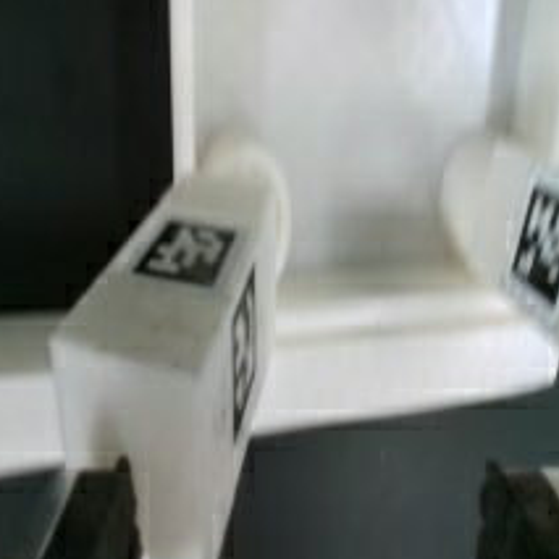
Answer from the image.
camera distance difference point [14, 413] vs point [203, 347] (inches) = 2.4
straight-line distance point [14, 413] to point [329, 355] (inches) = 4.5
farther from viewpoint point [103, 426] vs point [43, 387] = point [43, 387]
